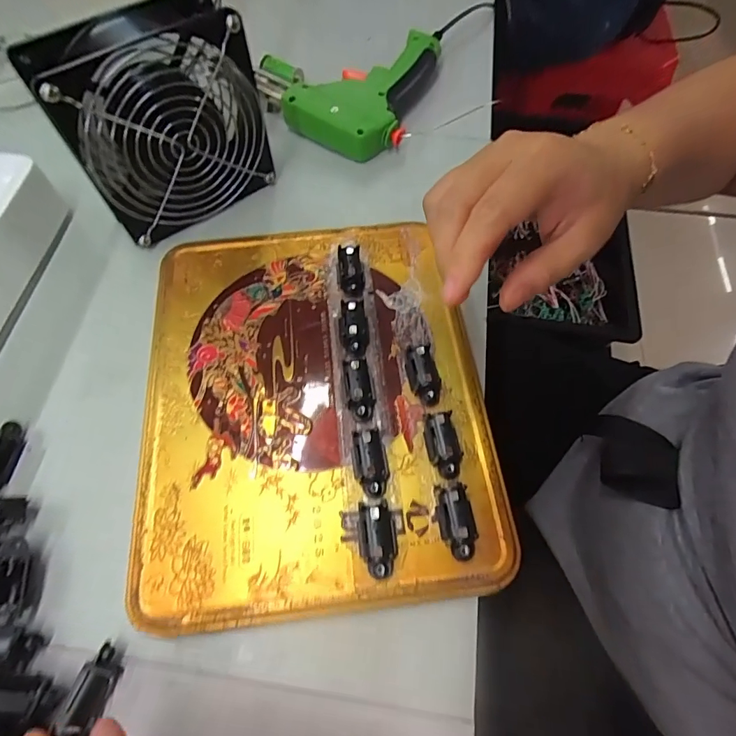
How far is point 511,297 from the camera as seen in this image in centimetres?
19.5

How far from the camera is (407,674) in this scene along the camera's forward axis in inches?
8.29

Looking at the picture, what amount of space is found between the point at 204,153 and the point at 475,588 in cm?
31.0

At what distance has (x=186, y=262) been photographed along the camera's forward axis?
0.298 metres

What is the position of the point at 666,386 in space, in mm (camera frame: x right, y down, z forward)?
(259, 16, 381)

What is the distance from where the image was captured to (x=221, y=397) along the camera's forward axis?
25.6 centimetres

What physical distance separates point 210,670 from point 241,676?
1.6 centimetres

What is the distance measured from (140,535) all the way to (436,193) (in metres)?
0.222

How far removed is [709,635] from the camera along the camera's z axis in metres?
0.276

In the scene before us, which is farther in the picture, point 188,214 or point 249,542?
point 188,214

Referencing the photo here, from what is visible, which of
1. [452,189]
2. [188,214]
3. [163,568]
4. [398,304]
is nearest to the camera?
[452,189]

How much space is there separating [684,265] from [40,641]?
1349 mm

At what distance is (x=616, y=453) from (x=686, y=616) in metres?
0.109

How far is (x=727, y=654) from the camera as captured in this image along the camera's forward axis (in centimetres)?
27.1

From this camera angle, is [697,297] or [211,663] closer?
[211,663]

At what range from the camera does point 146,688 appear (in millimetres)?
205

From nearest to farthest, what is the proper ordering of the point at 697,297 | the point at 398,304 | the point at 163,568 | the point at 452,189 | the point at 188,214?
the point at 452,189, the point at 163,568, the point at 398,304, the point at 188,214, the point at 697,297

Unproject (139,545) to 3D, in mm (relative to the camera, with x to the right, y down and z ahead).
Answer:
(-115, 89, 221)

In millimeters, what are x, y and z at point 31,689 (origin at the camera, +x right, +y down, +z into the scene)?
(-144, 137, 188)

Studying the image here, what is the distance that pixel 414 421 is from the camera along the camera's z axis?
0.248m

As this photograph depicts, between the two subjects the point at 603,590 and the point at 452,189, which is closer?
the point at 452,189

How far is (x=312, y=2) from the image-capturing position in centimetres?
75.2

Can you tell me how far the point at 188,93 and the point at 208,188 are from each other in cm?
6.2
